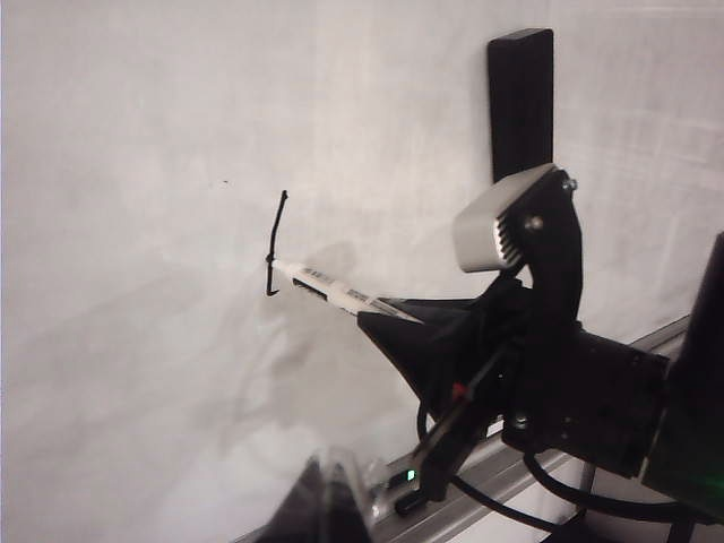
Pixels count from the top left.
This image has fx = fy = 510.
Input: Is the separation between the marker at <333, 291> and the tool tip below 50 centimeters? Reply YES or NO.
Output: YES
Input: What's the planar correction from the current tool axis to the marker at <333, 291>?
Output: 1.6 centimeters left, 8.2 centimeters down
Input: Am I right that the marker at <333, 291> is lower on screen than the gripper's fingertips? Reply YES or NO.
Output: NO
